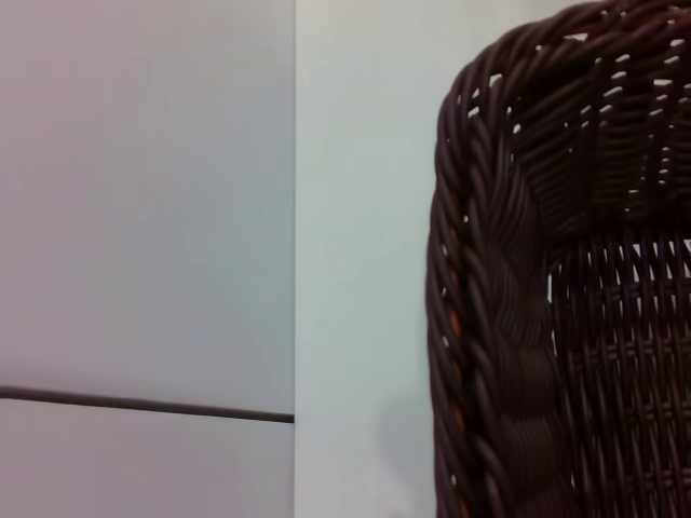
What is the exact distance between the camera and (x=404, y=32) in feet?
1.250
